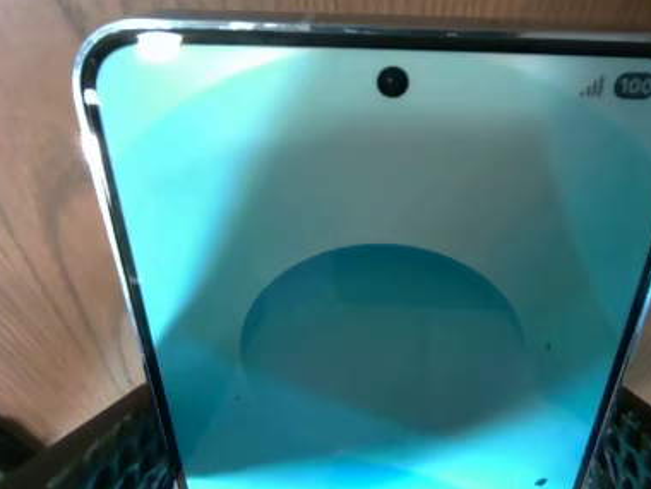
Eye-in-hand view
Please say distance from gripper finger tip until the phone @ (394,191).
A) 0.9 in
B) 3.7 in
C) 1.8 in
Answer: C
